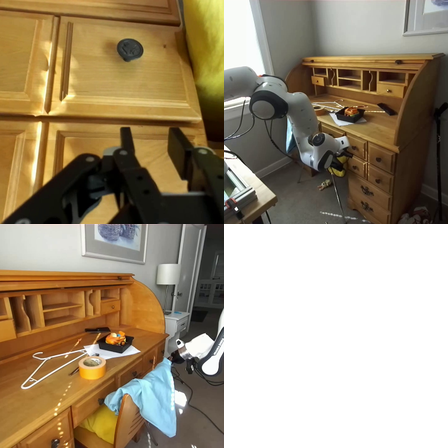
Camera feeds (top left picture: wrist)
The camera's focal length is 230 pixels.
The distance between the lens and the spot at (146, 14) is 32 cm.
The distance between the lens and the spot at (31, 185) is 21 cm.
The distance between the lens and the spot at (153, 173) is 22 cm.
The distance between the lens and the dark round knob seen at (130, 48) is 26 cm.
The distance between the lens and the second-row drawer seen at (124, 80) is 27 cm.
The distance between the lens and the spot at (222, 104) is 35 cm.
